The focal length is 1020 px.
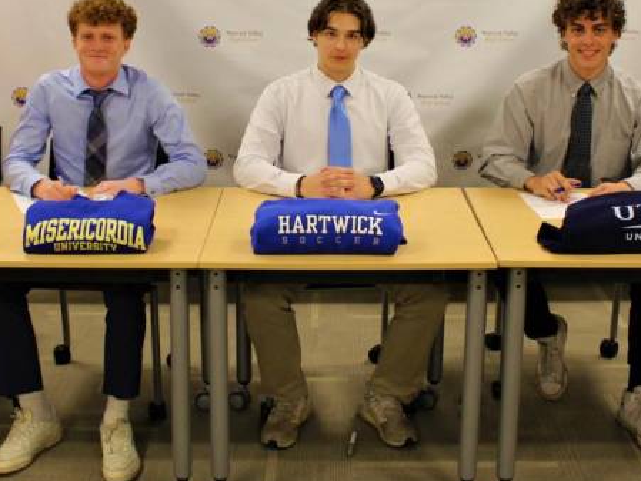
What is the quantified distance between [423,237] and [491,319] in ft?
4.52

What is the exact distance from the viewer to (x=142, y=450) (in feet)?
8.73

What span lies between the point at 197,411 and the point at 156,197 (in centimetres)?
63

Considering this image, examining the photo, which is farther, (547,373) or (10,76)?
(10,76)

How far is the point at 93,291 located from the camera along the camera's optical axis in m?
3.99

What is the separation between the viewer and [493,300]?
12.0 feet

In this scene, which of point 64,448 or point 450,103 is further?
point 450,103

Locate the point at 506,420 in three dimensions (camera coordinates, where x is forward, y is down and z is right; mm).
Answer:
(2353, 414, 427)

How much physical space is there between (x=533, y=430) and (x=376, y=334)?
86 centimetres

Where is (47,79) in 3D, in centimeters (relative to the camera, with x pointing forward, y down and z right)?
(286, -45, -76)

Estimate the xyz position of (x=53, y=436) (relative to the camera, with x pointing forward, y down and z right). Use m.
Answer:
(2.66, 0.51, -0.69)

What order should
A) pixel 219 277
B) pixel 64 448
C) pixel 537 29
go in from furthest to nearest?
pixel 537 29 > pixel 64 448 > pixel 219 277

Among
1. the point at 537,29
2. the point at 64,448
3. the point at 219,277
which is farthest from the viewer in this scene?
the point at 537,29

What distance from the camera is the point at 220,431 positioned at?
93.6 inches

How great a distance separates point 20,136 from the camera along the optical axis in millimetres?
2843

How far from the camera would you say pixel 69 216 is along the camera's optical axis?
2.23 m

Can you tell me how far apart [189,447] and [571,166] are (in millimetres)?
1370

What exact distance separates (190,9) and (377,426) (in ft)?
5.75

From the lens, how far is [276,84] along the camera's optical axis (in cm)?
295

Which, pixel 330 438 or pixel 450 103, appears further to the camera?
pixel 450 103

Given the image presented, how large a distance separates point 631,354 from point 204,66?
1.88 m

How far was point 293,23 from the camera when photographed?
3697mm

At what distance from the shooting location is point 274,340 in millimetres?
2588
